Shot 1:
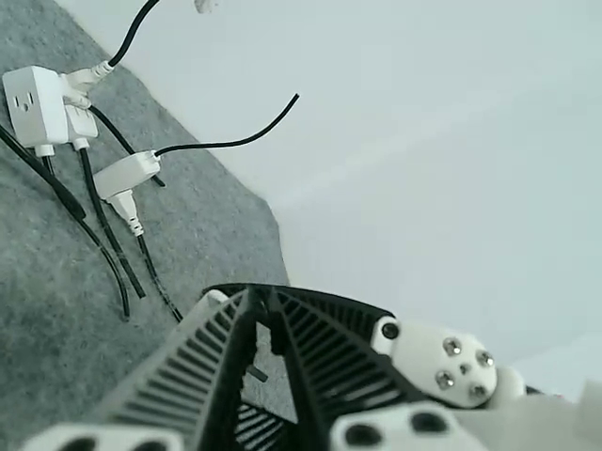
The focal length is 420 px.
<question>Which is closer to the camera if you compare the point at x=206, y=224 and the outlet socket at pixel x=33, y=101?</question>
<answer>The outlet socket at pixel x=33, y=101</answer>
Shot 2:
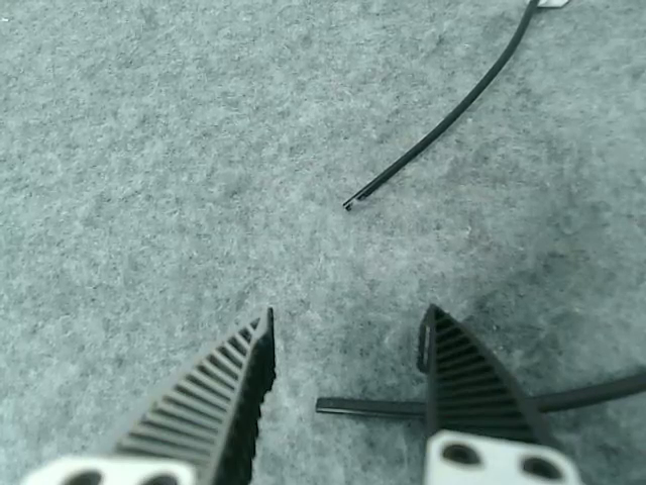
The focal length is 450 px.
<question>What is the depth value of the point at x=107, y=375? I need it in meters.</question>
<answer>Approximately 0.186 m</answer>
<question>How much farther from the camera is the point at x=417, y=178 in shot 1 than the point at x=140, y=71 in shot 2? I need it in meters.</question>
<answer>0.486 m</answer>
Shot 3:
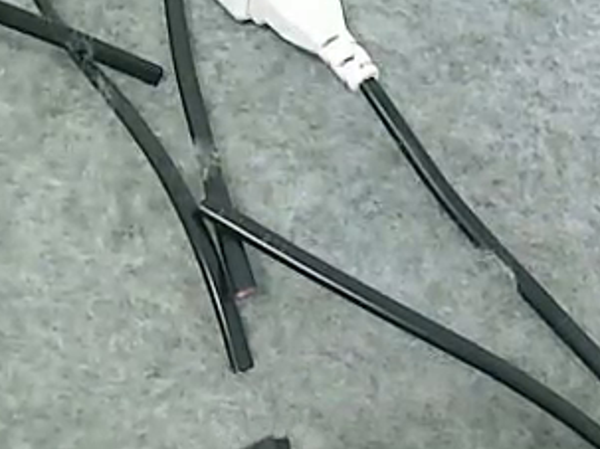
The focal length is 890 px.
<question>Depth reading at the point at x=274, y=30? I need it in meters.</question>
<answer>Approximately 0.258 m</answer>
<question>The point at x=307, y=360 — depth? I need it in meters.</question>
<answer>Approximately 0.201 m</answer>
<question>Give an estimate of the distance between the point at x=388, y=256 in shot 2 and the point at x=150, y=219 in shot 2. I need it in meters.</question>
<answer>Approximately 0.112 m</answer>
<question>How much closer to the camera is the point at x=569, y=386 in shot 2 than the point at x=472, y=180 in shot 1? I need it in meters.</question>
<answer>0.567 m</answer>
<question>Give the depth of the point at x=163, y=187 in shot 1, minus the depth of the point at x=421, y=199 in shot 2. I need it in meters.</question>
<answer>0.263 m</answer>
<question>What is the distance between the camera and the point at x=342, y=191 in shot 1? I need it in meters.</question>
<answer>Approximately 0.777 m</answer>
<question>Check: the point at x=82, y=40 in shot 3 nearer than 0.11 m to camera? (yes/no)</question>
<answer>No</answer>
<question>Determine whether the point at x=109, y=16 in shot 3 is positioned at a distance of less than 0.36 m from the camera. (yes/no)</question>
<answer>Yes</answer>
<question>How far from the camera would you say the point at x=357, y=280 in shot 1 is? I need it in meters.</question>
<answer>Approximately 0.725 m</answer>
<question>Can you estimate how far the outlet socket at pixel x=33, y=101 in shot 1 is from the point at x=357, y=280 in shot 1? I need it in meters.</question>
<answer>Approximately 0.555 m</answer>
